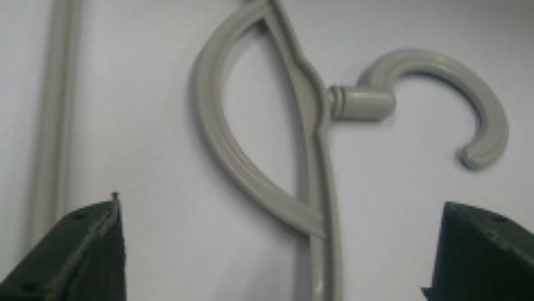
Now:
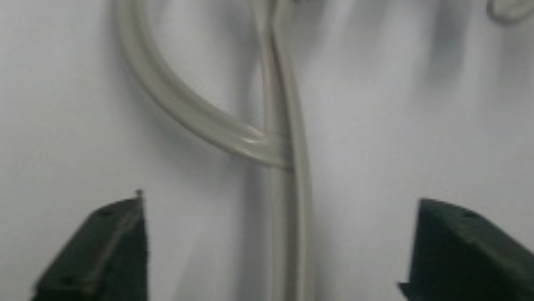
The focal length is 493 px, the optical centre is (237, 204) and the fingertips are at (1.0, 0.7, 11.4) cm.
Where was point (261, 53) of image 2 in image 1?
[307, 151]
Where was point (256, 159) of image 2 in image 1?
[302, 227]
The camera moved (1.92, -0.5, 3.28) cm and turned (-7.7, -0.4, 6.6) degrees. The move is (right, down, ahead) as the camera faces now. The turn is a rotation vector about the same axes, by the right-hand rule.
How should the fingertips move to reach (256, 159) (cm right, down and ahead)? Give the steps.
Match in image 1: (302, 227)
Lens distortion: small
Corrected for the turn = (302, 227) rotated by (7.7, 0.4, -6.6) degrees = (304, 153)
Parallax in x = 304 − 256 = 48 px
Pixels from centre = 304 − 237 = 67 px
Depth = (focal length × move right − pixels from centre × move ahead) ÷ parallax = (493 × 1.92 − 67 × 3.28) ÷ 48 = (946.56 − 219.76) ÷ 48 = 726.8 ÷ 48 = 15.1 cm
Right of the camera = (x − centre x) × depth ÷ focal length = (256 − 237) × 15.1 ÷ 493 = 0.6 cm
Down from the camera = (y − centre y) × depth ÷ focal length = (159 − 204) × 15.1 ÷ 493 = -1.4 cm
Offset = (right, down, depth) − fingertips = (0.6, -1.4, 15.1) − (1.0, 0.7, 11.4) = (-0.4, -2.1, 3.7) cm
Would closing now pinch that exact spot? no
